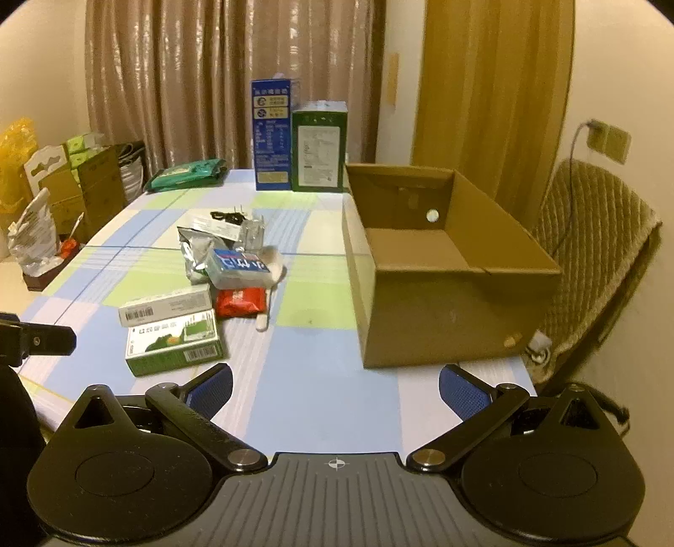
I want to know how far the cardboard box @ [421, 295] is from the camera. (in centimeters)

Maybe 27.5 centimeters.

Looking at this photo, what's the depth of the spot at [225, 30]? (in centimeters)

About 110.9 centimeters.

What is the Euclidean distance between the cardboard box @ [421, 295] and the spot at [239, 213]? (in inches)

Estimated: 15.1 inches.

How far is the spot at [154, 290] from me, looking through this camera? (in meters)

0.430 meters, roughly.

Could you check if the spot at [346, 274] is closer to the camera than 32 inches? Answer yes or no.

Yes.

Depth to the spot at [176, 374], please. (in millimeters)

Depth: 312 millimeters.

